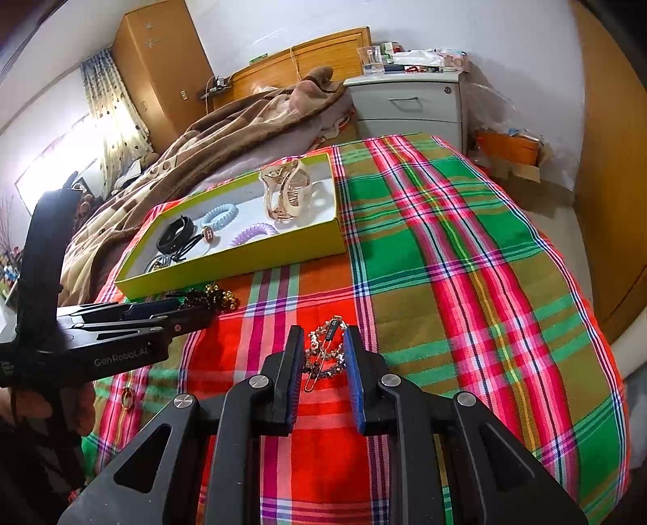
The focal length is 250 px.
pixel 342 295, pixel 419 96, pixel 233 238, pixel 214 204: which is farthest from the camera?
pixel 419 96

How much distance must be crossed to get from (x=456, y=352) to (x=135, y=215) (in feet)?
2.277

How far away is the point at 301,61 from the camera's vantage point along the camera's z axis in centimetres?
102.3

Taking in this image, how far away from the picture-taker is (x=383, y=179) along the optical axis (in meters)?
0.266

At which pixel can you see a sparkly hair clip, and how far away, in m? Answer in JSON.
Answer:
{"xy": [326, 355], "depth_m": 0.131}

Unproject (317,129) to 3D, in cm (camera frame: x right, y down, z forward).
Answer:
(-1.4, -45.9, 71.6)

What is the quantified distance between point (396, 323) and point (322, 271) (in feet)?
0.242

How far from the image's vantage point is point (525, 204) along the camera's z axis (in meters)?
0.782

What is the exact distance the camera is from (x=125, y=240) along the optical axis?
0.451 metres

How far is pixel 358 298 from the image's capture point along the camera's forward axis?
166 mm

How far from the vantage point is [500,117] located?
2.216 ft

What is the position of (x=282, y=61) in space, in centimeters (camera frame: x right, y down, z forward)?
(-23.4, -125.4, 108.5)

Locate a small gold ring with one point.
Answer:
(127, 398)

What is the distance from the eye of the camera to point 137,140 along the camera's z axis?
5.705 feet

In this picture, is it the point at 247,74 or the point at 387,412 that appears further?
the point at 247,74

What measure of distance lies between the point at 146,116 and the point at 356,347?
268.1 cm

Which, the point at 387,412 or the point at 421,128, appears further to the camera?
the point at 421,128

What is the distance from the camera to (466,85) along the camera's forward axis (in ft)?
2.084

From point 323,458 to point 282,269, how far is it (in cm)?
14.9
